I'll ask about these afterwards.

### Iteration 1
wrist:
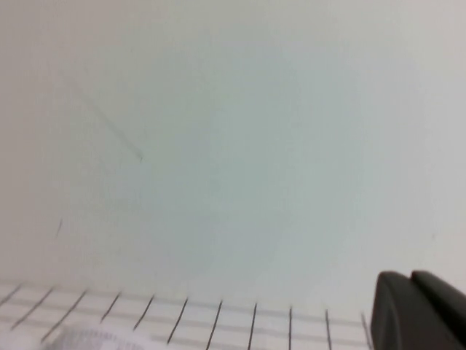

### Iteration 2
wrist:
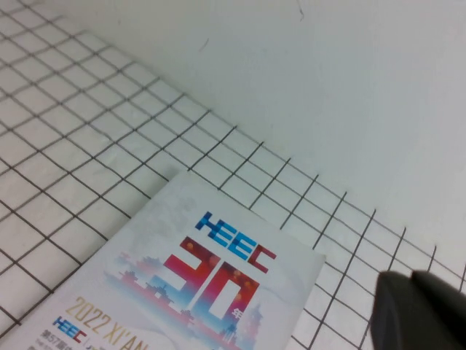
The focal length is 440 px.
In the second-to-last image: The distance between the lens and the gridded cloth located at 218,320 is 21.9 in.
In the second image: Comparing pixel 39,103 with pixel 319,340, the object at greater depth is pixel 39,103.
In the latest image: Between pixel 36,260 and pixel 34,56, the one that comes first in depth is pixel 36,260.
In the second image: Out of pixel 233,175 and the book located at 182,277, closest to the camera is the book located at 182,277.
